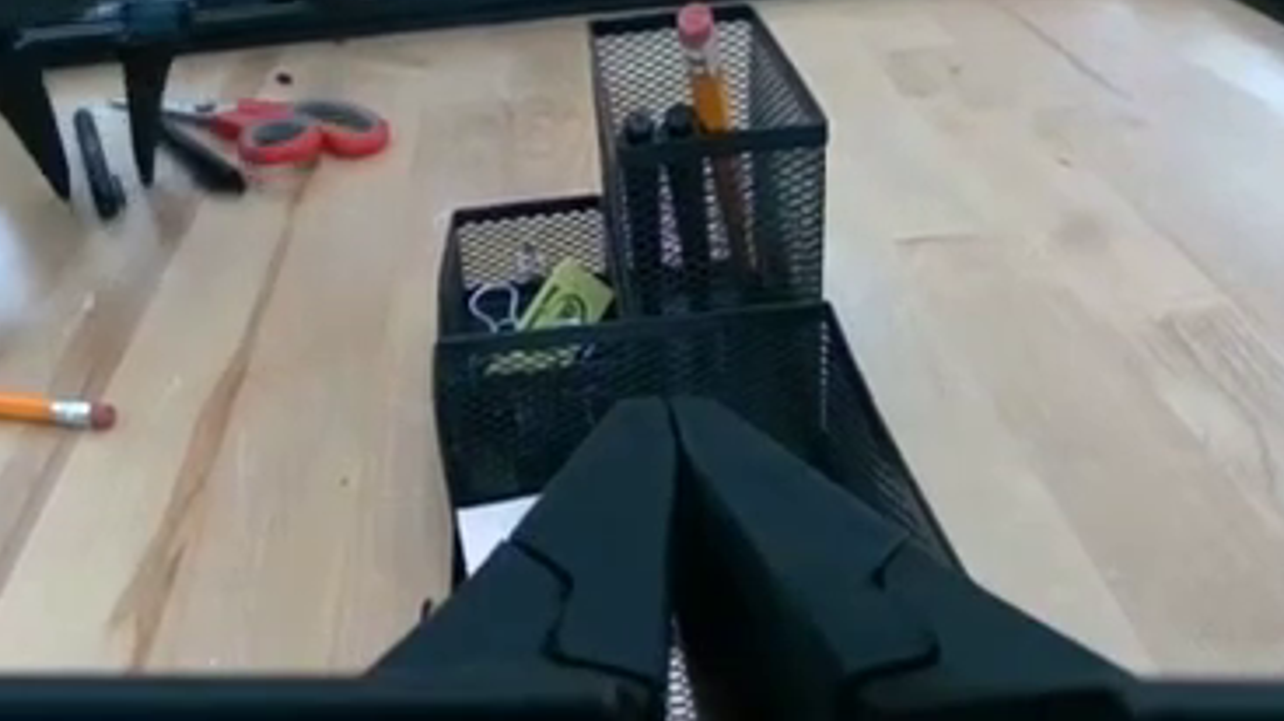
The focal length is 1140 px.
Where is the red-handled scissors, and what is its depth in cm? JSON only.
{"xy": [285, 134], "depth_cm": 53.6}
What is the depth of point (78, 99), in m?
0.62
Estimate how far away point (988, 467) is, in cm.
30.6
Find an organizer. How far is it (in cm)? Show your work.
Position in the image: (750, 169)
Opposite edges: (605, 170), (824, 148)
Size in pixels = √((824 - 605)² + (170 - 148)²) = 220 px
Real size ≈ 5.2 cm
Depth = focal length · real size / size in pixels = 1140 · 5.2 / 220 = 26.9 cm
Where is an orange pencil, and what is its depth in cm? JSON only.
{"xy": [68, 414], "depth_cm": 35.8}
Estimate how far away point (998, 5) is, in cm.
61.7
